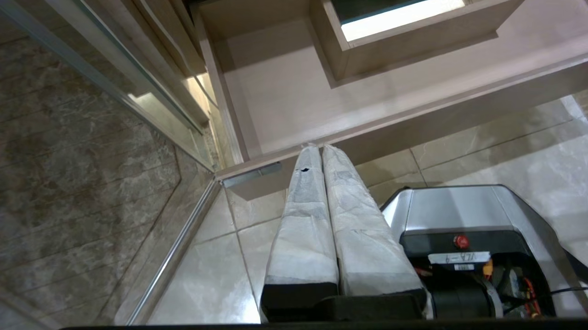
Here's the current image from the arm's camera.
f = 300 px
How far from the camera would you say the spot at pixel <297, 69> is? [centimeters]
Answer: 71 centimetres
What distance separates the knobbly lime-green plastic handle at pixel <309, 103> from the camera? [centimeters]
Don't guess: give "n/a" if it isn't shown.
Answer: n/a
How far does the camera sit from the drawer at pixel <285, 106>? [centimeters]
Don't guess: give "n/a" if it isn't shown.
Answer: 69 centimetres
